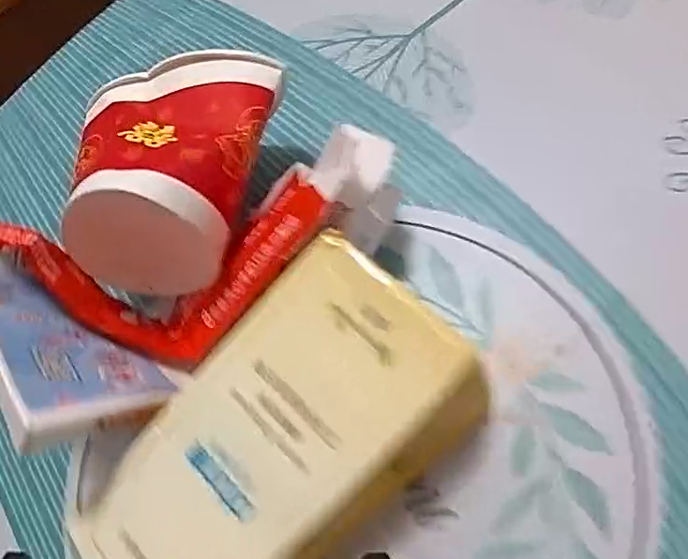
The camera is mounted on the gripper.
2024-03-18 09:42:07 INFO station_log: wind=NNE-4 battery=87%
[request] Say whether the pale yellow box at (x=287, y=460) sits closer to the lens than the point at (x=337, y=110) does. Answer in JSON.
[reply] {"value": true}
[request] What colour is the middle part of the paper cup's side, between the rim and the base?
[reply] It is red with gold decoration.
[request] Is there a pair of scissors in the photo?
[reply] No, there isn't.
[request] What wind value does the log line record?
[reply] The log line records the wind as NNE-4.
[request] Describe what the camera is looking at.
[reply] Several pieces of packaging and a crumpled paper cup are piled together on a tabletop. Under them are a ribbed mat and a round design with a leafy pattern. The picture is somewhat blurry.
